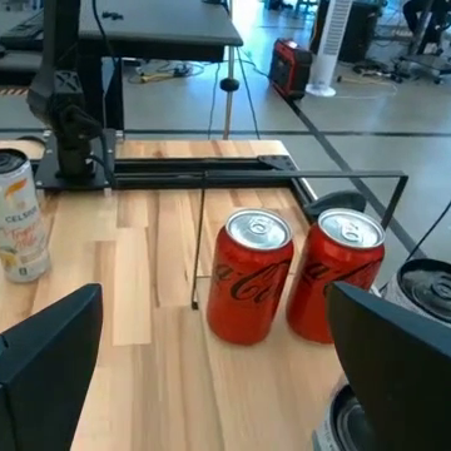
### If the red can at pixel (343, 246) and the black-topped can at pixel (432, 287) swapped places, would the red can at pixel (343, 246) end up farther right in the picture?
yes

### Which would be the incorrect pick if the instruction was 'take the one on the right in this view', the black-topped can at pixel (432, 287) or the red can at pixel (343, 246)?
the red can

